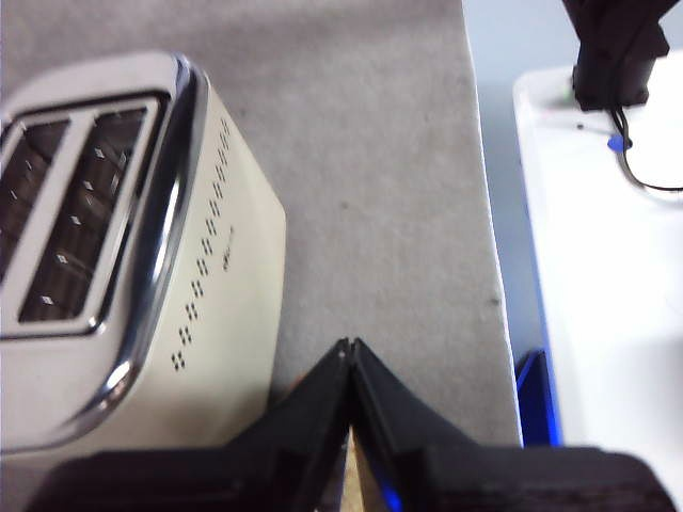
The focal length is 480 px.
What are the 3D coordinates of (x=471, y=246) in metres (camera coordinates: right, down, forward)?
(0.102, -0.008, 0.405)

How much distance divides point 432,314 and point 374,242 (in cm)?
8.6

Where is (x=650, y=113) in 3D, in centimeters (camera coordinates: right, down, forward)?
(26.3, -12.5, 42.6)

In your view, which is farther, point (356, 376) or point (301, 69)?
point (301, 69)

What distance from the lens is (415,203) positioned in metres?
0.439

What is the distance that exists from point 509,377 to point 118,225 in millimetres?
273

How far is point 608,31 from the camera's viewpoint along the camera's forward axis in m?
0.379

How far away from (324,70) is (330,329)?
31.5 cm

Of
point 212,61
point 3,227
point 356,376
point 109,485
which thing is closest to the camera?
point 109,485

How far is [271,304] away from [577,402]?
0.747ft

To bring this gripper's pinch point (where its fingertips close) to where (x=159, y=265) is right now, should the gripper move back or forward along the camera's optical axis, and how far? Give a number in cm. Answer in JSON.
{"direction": "forward", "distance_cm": 11.3}

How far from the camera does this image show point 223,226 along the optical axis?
0.982 ft

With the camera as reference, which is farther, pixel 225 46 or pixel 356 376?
pixel 225 46

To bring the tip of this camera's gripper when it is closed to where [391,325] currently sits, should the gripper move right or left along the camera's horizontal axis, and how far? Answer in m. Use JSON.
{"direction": "right", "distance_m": 0.032}

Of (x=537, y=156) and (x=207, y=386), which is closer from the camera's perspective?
(x=207, y=386)

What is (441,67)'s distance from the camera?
0.516 meters

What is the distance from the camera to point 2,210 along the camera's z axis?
0.293 metres

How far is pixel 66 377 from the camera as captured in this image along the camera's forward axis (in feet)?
0.693

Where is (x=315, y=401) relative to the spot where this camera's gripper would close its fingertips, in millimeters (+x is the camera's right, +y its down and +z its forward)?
(-8, -1, -29)

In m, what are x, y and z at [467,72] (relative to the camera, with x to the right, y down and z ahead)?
(0.123, -0.192, 0.505)

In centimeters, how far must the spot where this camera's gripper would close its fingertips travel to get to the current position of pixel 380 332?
26.5

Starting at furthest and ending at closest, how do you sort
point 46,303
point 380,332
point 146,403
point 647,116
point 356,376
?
point 647,116 → point 380,332 → point 46,303 → point 146,403 → point 356,376

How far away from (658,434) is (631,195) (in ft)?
0.612

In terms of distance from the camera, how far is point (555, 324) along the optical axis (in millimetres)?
362

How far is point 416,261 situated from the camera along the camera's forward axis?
409 millimetres

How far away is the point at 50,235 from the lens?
25.9cm

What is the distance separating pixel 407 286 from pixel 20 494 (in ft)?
1.149
